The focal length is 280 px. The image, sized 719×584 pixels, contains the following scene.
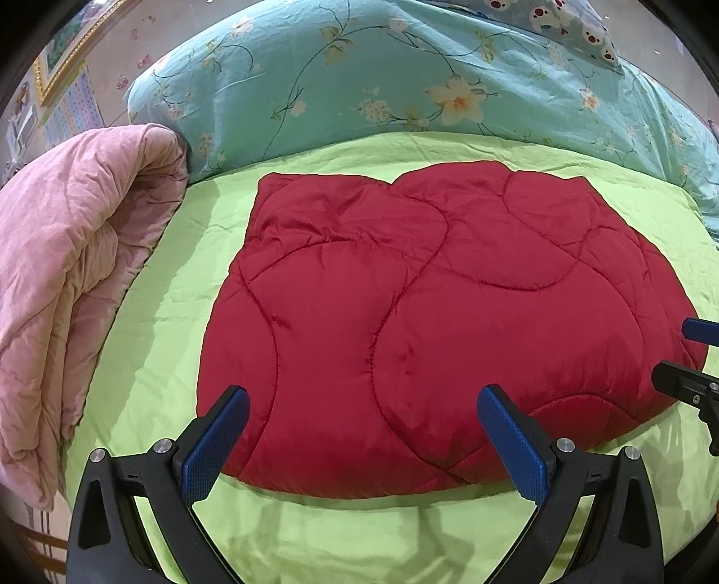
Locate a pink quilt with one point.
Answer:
(68, 279)

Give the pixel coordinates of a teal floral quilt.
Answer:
(360, 77)

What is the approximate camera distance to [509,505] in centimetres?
15.3

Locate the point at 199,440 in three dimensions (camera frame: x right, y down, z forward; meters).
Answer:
(-0.050, 0.044, 0.067)

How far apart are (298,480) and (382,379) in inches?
3.92

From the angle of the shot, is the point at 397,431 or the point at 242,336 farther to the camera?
the point at 242,336

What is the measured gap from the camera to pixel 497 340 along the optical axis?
16.4 cm

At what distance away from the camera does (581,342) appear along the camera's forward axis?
146 mm

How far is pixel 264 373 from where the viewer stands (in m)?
0.18

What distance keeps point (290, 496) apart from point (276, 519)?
0.100 feet

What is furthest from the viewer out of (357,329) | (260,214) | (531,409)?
(260,214)

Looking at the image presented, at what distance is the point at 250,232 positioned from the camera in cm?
30.4

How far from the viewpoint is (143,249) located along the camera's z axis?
50.9 centimetres

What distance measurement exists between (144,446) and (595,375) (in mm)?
491

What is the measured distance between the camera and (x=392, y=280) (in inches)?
8.84

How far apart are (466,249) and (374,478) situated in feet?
0.65

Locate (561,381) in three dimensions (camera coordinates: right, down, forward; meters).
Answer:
(0.123, 0.052, 0.133)

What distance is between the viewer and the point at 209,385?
18.7 centimetres

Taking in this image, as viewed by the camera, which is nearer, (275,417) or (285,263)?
(275,417)
